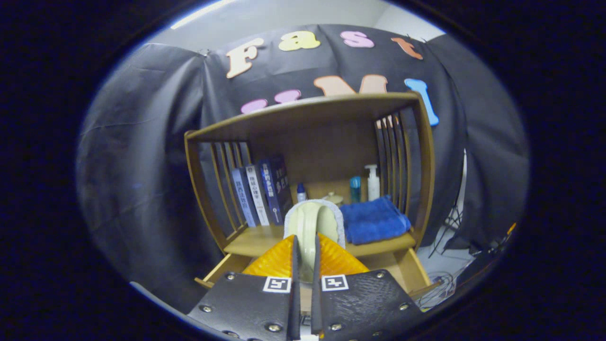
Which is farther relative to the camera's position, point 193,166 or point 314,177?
point 314,177

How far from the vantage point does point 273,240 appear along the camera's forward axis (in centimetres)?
42.6

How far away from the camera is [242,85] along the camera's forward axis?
64.9 cm

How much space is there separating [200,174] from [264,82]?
62.0 cm

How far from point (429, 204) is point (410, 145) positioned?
48.1 cm

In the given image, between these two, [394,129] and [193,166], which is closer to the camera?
[193,166]

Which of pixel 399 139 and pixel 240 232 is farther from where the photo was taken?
pixel 240 232

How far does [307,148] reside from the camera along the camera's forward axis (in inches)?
24.44

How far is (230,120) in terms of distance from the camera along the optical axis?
0.943 ft

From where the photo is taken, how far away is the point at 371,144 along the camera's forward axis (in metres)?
0.578

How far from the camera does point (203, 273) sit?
0.531m

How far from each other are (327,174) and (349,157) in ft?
0.378

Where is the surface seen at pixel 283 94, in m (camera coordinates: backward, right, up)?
(-0.637, -0.108, 0.446)

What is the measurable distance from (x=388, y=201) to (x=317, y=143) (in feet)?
1.202

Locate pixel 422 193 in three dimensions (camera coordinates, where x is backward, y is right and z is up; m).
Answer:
(-0.271, 0.255, -0.042)

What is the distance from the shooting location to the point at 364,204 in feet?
1.520

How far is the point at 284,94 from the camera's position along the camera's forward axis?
0.637m
